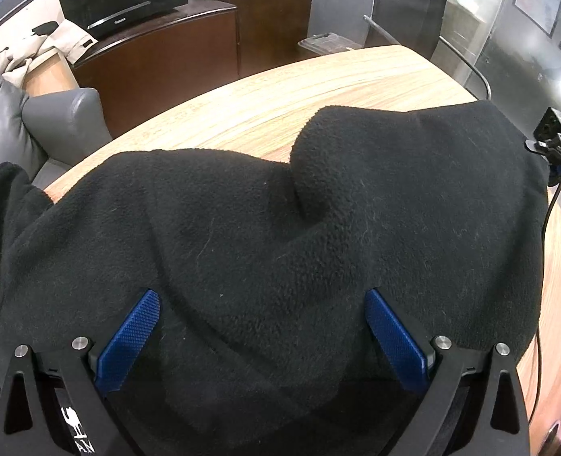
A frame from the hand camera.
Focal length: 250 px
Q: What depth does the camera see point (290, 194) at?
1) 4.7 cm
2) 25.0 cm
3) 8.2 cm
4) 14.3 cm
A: 4
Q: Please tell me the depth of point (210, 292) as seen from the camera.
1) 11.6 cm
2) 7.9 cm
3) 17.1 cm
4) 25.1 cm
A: 1
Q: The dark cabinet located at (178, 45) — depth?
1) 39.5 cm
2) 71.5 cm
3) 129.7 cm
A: 2
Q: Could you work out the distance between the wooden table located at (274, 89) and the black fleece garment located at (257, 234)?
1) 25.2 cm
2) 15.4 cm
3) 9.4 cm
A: 2
